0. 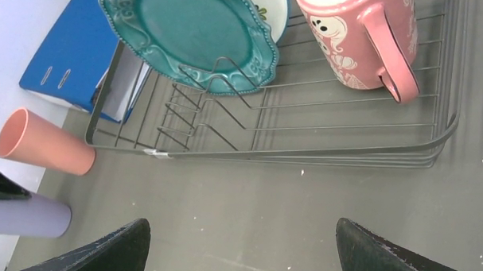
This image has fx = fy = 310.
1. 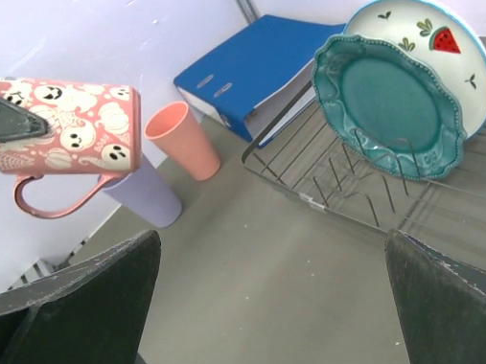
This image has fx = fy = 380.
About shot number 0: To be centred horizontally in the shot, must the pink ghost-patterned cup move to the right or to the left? Left.
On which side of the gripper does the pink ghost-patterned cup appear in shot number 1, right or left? Left.
